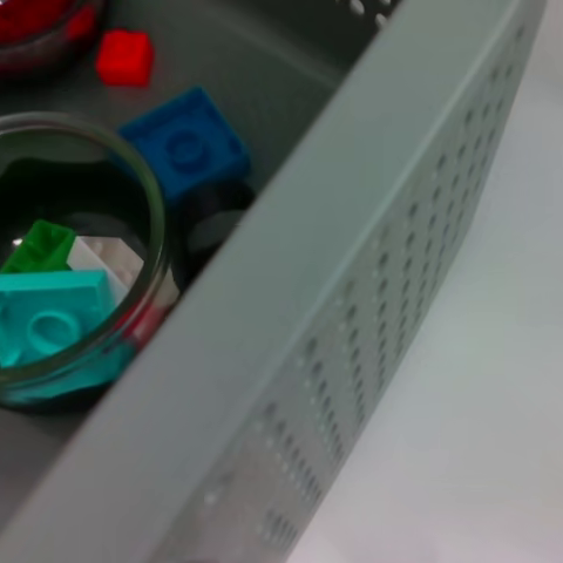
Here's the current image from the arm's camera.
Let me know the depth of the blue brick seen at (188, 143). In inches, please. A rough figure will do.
9
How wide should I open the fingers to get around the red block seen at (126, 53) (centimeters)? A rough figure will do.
2
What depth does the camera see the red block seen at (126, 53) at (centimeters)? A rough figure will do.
25
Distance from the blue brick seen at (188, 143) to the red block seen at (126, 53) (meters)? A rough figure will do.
0.05
